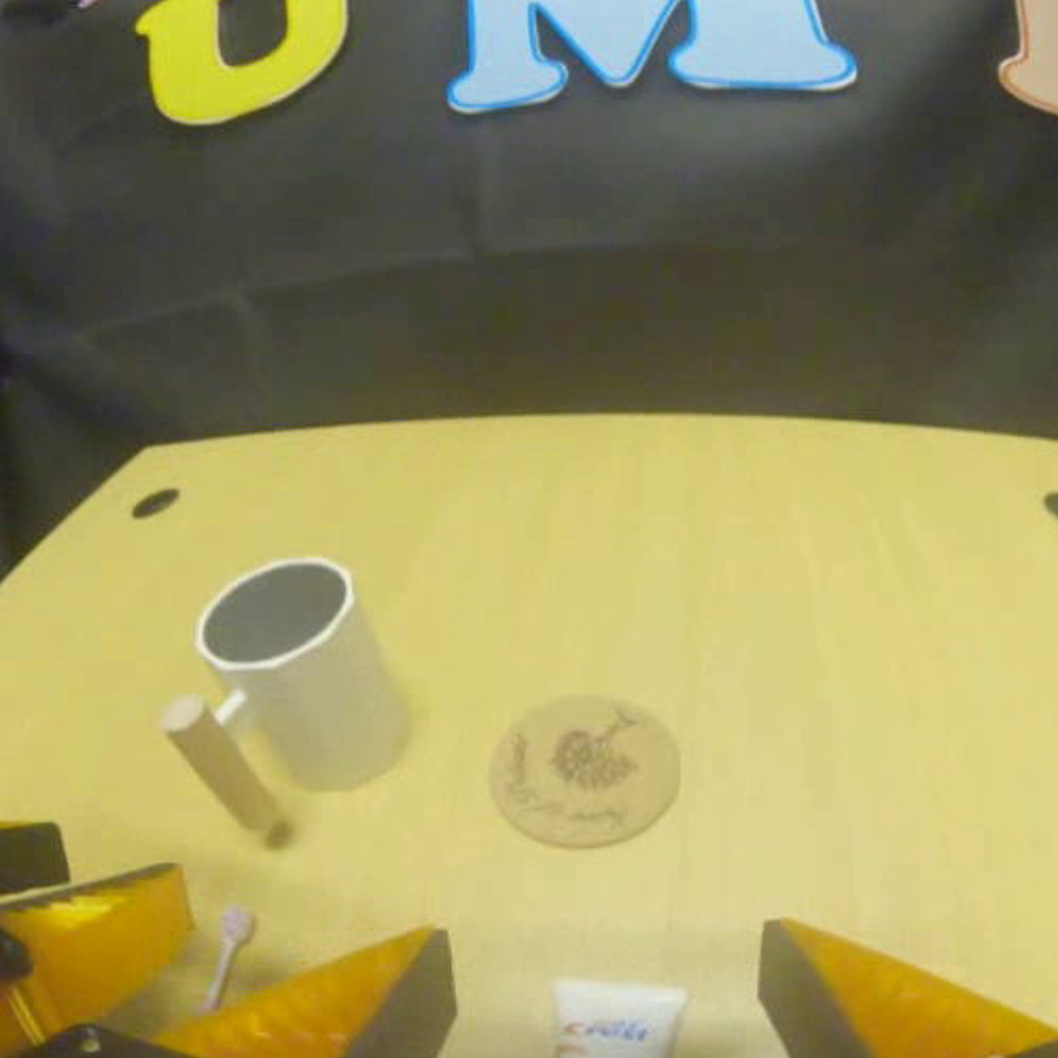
[request] If this photo were rotated a quarter turn clockwise, which part would the cup end up in, top or bottom?
[reply] top
[request] Rotate the picture 270 degrees clockwise. Does the cup end up below or above the white toothpaste tube?
[reply] below
